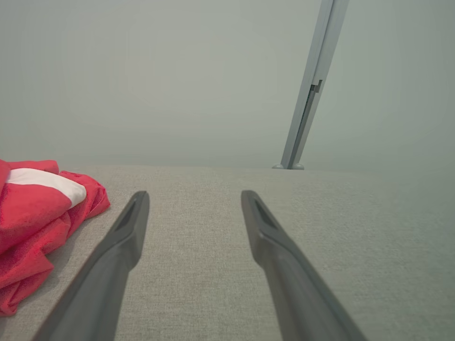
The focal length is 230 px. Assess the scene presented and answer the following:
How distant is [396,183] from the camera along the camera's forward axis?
0.469 metres

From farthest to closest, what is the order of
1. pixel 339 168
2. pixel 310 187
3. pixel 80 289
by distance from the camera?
1. pixel 339 168
2. pixel 310 187
3. pixel 80 289

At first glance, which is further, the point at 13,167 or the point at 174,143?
the point at 174,143

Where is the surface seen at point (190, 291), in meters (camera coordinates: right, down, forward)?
(-0.032, 0.111, 0.203)

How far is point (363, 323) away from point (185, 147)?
608 millimetres

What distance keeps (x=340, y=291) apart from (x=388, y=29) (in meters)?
0.724

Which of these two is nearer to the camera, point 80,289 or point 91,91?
point 80,289

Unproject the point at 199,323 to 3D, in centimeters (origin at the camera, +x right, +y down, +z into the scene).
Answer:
(-2.2, 12.5, 18.1)

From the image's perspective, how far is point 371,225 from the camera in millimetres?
325

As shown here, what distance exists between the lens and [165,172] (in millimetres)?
409

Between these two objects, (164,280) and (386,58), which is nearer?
(164,280)

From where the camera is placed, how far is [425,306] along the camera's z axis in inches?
8.80

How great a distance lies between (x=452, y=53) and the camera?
2.303 feet

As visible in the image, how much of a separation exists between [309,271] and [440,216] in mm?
434

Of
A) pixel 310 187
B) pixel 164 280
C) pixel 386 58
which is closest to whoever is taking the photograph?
pixel 164 280

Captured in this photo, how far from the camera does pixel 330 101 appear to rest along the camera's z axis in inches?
28.73

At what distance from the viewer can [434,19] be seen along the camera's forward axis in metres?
0.653

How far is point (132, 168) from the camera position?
41.1 centimetres

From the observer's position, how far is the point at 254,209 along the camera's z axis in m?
0.093

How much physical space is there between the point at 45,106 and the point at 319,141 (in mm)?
830

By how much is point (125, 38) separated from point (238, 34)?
0.284 m

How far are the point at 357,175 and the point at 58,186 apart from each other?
0.508 m

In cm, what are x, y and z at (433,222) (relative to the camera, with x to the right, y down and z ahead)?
(29.8, 7.6, 35.5)
